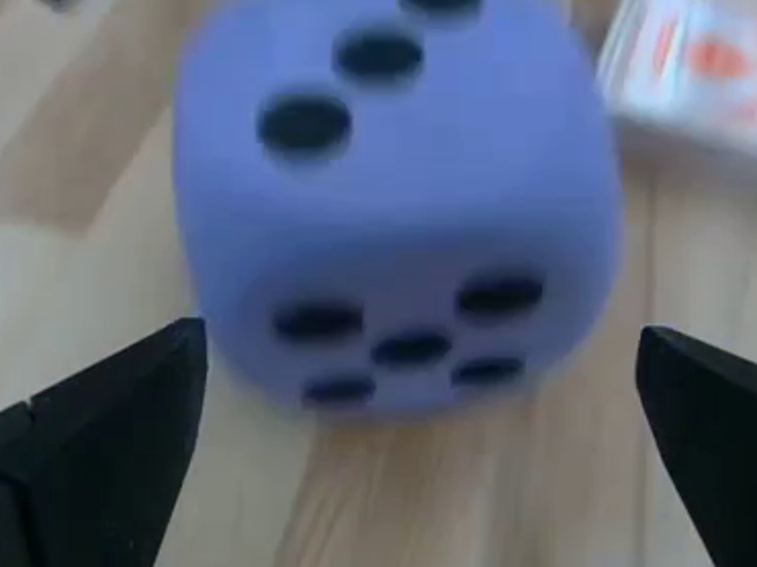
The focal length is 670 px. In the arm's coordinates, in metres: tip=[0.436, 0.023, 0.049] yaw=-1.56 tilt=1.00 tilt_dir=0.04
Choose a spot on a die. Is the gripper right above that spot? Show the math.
Die: at (395, 179)
Going straight down, the gripper lands at: (419, 468)
Offset right in the picture ≈ -0.004 m
Offset up in the picture ≈ 0.021 m
Picture right, in the arm's axes = (cos(yaw), sin(yaw)) = (cos(-1.56), sin(-1.56)) = (0.011, -1.000)
Picture up, in the arm's axes = (-sin(yaw), cos(yaw)) = (1.000, 0.011)
Move = offset right · picture right + offset up · picture up = -0.004 · (0.011, -1.000) + 0.021 · (1.000, 0.011) = (0.021, 0.004) m
New position = tip + move = (0.436, 0.023) + (0.021, 0.004) = (0.457, 0.027) m
Distance to move = √(0.021² + 0.004²) = 0.021 m
Lined up (within 0.02 m)? 0.021 ≥ 0.02, so no
